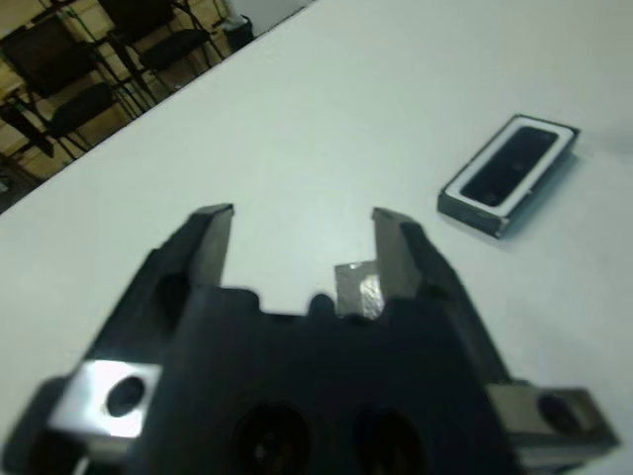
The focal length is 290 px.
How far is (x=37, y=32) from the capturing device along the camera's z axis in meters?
1.854

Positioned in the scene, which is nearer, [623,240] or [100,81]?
[623,240]

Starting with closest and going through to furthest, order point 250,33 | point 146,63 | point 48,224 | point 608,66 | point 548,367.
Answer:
point 548,367 → point 608,66 → point 48,224 → point 146,63 → point 250,33

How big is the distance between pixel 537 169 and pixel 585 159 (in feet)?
0.172

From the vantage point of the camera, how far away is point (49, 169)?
2261 millimetres

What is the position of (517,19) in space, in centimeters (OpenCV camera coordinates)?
(26.9, -27.1, 34.9)

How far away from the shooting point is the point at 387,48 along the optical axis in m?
0.403

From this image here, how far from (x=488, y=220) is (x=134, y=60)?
2802 mm

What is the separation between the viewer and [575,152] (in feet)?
0.719

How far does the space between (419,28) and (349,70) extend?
0.396 feet

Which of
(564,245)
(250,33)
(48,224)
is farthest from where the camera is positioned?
(250,33)

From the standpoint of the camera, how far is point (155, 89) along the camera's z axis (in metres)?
2.387

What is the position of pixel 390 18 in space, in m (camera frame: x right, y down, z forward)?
(0.143, -0.347, 0.456)

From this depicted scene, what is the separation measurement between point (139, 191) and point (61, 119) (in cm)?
220.2

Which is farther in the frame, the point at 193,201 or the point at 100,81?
the point at 100,81

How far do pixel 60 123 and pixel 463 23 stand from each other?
8.009 feet

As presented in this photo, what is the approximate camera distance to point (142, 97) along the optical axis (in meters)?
2.370

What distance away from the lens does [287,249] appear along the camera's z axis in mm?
254

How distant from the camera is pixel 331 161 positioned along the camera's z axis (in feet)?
0.995

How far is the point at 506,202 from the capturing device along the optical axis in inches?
7.59

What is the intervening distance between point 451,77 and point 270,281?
29.8 centimetres

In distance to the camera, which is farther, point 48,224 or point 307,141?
point 48,224

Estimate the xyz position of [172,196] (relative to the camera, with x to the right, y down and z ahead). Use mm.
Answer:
(-156, -52, 360)
